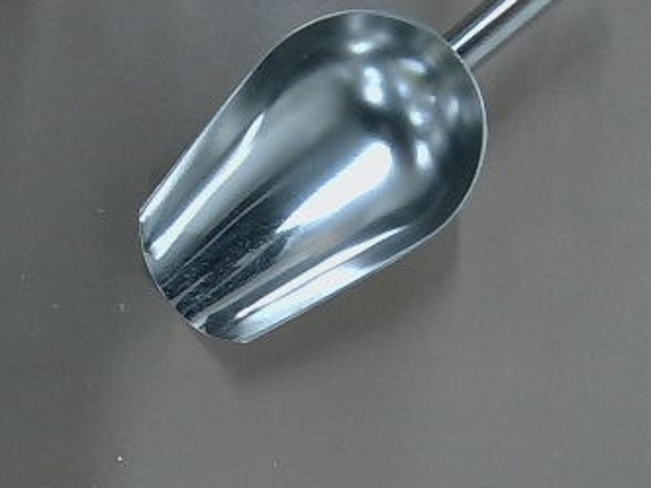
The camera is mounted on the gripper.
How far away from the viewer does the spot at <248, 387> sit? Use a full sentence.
The camera is separated from the spot at <248, 387> by 372 millimeters.
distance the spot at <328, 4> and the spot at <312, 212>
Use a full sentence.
Going straight from the spot at <328, 4> to the spot at <312, 212> covers 101 millimeters.
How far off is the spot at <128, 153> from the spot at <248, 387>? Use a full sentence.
A string stretched from the spot at <248, 387> to the spot at <128, 153> would measure 112 millimeters.
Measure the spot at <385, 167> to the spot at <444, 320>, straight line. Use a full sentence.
distance from the spot at <385, 167> to the spot at <444, 320> is roughly 70 millimeters
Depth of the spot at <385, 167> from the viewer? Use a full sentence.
From where the picture was taken, the spot at <385, 167> is about 366 millimeters away.
